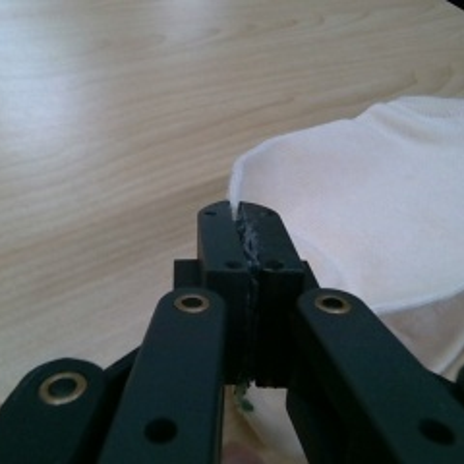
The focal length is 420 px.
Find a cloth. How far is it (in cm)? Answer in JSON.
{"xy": [403, 190], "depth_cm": 14.8}
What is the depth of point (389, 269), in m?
0.123
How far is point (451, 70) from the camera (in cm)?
36.8
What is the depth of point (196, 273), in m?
0.094
